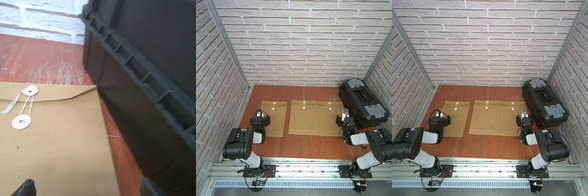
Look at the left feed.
Question: I need to point straight at the black toolbox at <194, 75>. How much left/right, how much up/down?
Answer: Right: 7.8 cm / up: 6.4 cm

Question: Find the distance between the black toolbox at <194, 75> and the camera.
Answer: 10.0 cm

